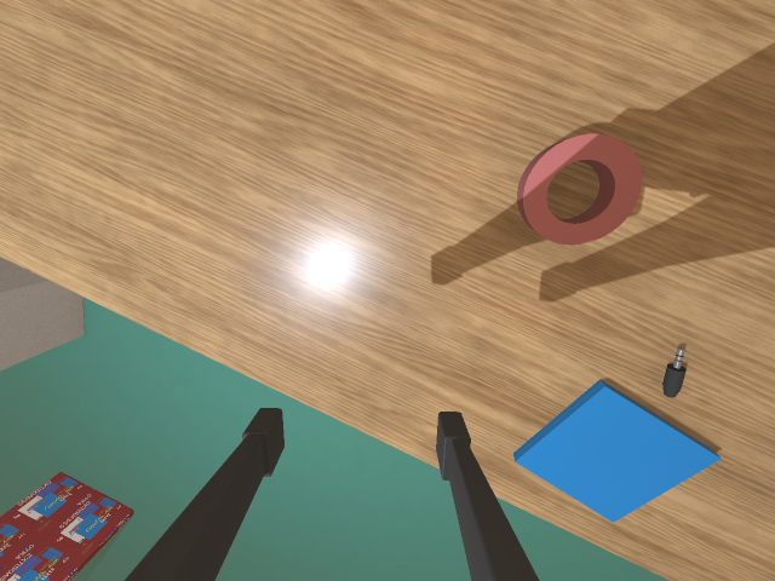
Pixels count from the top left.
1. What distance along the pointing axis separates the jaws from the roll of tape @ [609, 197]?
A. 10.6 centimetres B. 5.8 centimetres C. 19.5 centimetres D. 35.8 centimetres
B. 5.8 centimetres
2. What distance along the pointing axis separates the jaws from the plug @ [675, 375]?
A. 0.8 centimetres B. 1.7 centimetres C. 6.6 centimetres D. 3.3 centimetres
C. 6.6 centimetres
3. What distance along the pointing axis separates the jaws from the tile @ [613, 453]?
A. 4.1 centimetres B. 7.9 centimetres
B. 7.9 centimetres
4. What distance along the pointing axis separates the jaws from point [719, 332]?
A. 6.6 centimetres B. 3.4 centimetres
A. 6.6 centimetres
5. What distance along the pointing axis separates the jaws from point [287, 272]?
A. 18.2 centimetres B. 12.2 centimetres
B. 12.2 centimetres
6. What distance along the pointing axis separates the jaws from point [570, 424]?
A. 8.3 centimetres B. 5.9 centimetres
A. 8.3 centimetres
